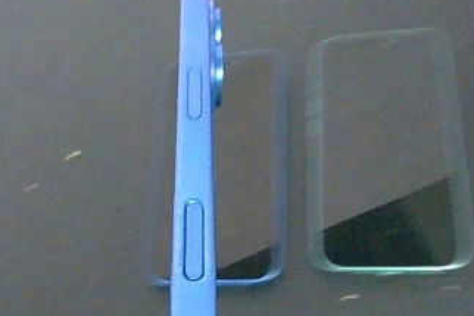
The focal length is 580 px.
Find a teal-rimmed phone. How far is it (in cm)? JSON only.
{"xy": [392, 153], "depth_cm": 30.0}
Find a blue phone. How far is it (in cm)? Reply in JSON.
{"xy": [195, 230], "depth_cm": 9.7}
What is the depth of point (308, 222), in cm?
29.8
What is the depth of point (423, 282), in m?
0.27
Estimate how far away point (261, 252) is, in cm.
29.2
